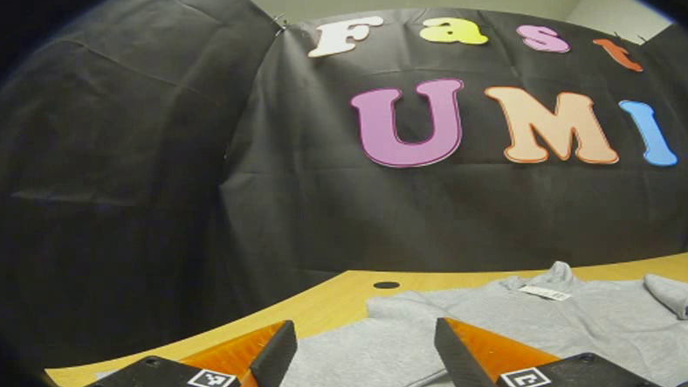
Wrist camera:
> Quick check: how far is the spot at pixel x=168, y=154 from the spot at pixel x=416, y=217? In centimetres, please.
65 centimetres
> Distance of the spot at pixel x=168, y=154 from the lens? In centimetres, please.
59 centimetres
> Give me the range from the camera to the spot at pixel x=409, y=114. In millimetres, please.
706 millimetres
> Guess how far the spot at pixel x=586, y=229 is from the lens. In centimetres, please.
52 centimetres
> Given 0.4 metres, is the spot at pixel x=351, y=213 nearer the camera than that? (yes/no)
No
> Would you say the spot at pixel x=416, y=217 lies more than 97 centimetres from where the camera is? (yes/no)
No
